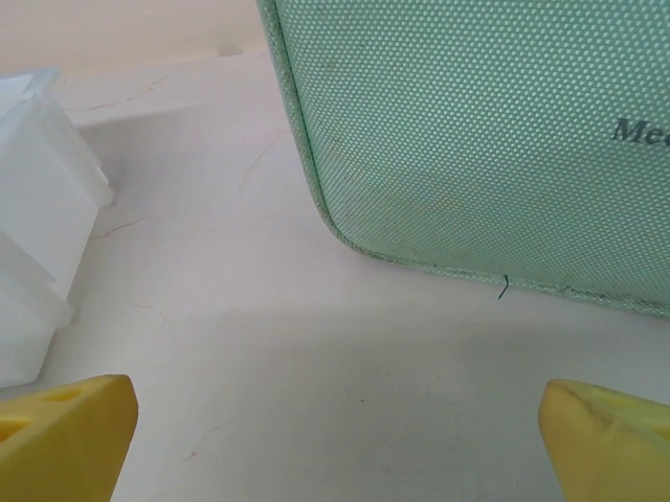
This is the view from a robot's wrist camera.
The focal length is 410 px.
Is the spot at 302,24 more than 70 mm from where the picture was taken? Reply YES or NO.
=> YES
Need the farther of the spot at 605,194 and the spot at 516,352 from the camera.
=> The spot at 516,352
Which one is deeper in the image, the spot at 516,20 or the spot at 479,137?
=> The spot at 479,137
